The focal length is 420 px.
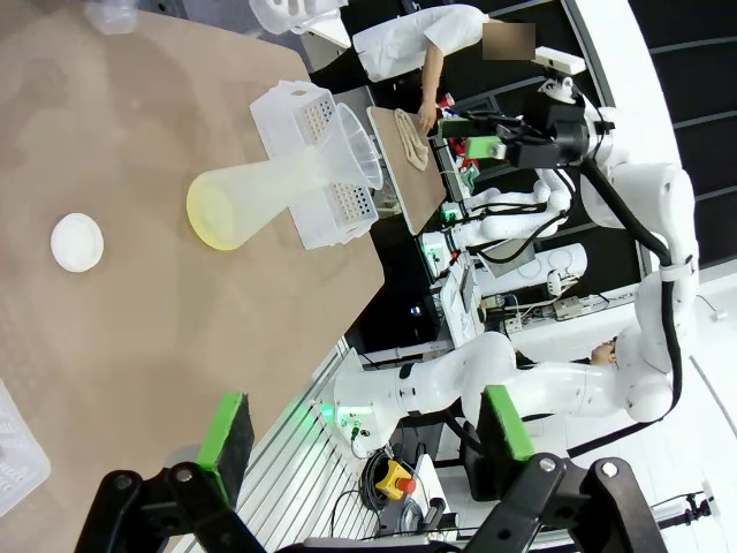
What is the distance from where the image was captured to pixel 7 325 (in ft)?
0.78

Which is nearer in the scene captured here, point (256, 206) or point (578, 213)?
point (256, 206)

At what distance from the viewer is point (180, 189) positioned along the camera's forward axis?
458 millimetres

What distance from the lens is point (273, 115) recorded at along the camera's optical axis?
0.63 m

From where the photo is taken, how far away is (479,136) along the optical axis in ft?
1.45

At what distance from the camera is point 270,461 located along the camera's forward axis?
677mm

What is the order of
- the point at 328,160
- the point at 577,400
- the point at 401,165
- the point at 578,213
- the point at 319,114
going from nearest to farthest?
1. the point at 328,160
2. the point at 319,114
3. the point at 577,400
4. the point at 401,165
5. the point at 578,213

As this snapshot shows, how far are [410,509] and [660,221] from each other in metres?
0.90

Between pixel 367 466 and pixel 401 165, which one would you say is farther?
pixel 401 165

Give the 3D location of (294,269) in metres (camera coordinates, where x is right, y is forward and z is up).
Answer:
(-0.115, 0.651, 0.024)

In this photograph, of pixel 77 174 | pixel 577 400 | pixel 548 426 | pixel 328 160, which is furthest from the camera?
pixel 548 426

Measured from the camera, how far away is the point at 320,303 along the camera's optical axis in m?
0.70

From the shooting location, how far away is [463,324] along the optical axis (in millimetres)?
2136

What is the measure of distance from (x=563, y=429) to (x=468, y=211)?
6.380 feet

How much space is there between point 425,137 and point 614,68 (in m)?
2.70

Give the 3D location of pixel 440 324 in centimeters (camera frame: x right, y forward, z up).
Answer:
(52.8, 296.7, -29.1)

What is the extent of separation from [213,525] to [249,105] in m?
0.69

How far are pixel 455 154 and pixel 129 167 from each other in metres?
3.83

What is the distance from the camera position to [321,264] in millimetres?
737

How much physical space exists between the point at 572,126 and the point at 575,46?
4.61m

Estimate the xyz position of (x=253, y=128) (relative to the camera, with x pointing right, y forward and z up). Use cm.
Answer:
(-18.7, 63.8, 25.6)

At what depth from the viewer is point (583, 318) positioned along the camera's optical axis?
4568 millimetres

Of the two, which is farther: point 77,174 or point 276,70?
point 276,70
